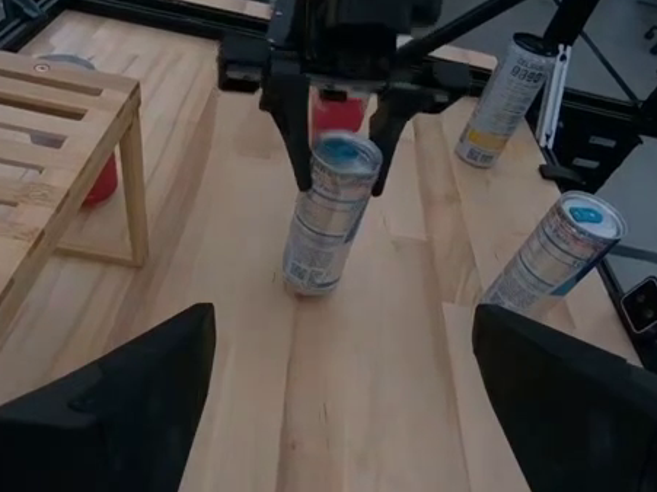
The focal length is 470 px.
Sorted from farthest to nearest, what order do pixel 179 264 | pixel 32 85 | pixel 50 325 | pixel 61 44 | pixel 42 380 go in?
pixel 61 44
pixel 179 264
pixel 50 325
pixel 42 380
pixel 32 85

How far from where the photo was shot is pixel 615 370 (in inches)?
2.92

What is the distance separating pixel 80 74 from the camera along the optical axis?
28.1 centimetres

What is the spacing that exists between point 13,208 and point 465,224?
1.484 ft

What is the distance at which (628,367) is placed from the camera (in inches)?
2.96

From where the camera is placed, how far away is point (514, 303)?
0.418 meters

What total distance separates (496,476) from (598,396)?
12.90 inches

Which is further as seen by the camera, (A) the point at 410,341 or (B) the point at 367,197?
(A) the point at 410,341

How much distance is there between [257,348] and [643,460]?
0.333 m

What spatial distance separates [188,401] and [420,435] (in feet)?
1.011

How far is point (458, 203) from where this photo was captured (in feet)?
1.876

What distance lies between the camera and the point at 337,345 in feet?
1.294

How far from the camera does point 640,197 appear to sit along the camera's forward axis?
8.285 feet

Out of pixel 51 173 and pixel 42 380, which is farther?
pixel 42 380

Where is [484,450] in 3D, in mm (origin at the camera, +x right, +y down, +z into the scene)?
(118, 156, 362)

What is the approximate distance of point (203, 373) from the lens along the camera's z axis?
9.7cm

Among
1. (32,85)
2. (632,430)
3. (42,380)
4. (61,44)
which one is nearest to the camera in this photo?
(632,430)

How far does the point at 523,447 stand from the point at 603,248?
31.7cm

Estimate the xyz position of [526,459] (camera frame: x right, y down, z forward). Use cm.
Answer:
(3.7, 4.0, 8.8)

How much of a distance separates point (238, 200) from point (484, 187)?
0.316 meters

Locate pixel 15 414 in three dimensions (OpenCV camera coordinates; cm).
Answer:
(-3.9, 2.1, 5.6)

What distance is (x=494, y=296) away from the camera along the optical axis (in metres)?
0.439

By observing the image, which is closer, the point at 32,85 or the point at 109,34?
the point at 32,85
